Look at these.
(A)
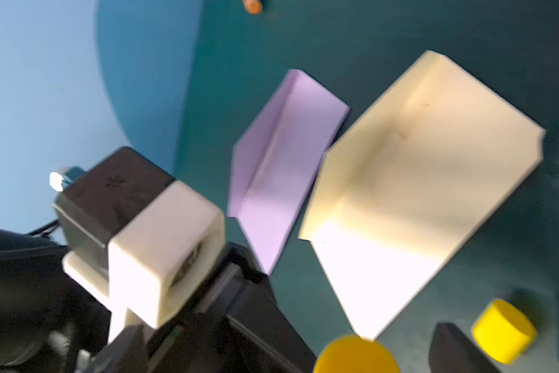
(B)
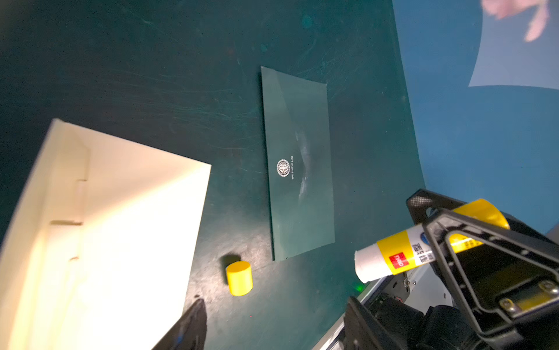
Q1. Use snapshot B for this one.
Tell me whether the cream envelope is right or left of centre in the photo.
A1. left

